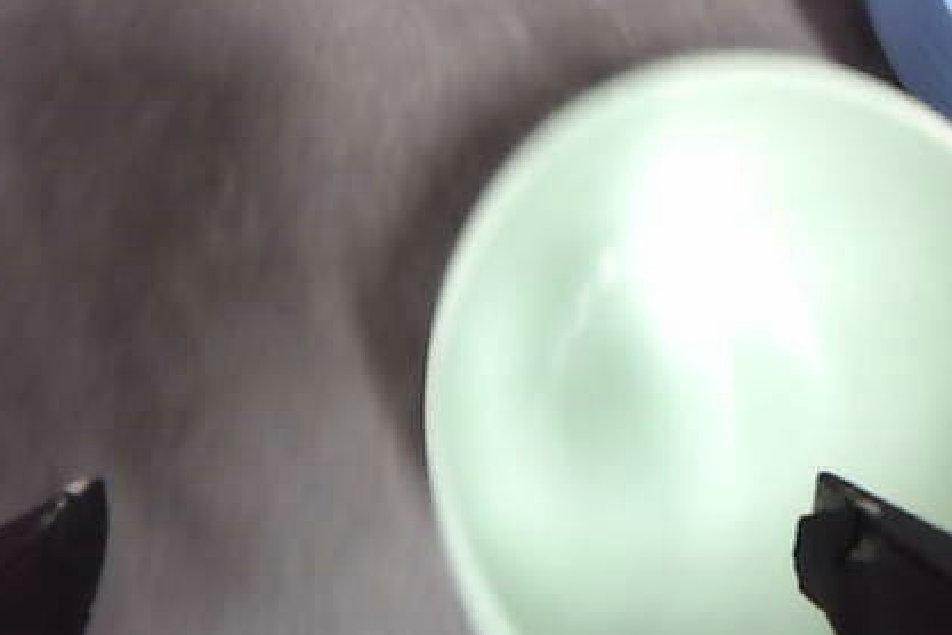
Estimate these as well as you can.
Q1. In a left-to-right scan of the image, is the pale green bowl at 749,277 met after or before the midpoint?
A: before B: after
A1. B

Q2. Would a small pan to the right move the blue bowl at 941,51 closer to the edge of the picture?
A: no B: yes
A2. A

